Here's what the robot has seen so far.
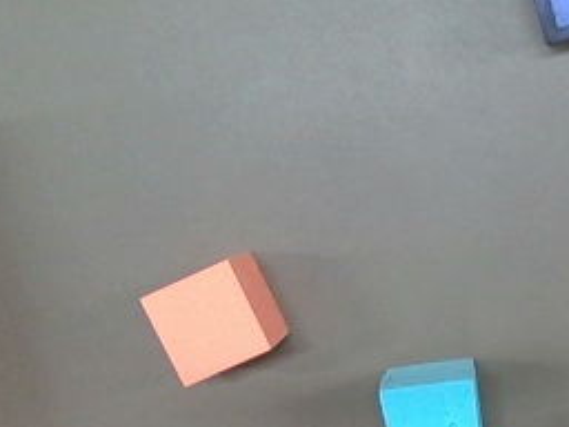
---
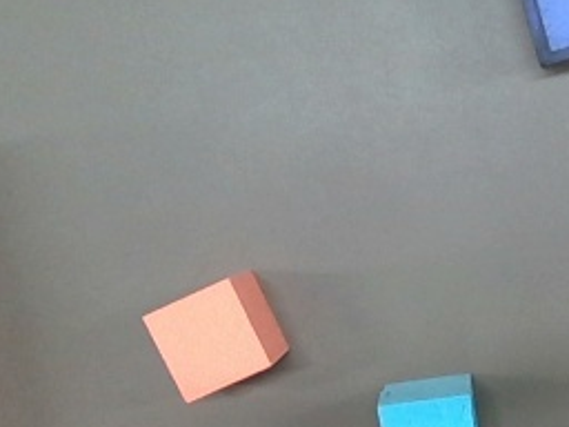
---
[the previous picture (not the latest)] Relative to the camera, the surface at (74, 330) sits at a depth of 24.1 inches.
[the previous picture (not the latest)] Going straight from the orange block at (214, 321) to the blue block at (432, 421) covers 5.7 inches.
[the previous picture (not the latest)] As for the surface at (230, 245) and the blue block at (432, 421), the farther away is the surface at (230, 245).
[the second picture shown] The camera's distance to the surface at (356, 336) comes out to 23.0 inches.
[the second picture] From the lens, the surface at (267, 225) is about 23.3 inches away.
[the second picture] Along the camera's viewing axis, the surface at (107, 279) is 24.2 inches out.
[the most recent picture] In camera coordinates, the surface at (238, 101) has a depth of 23.3 inches.
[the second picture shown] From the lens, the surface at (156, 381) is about 24.1 inches away.
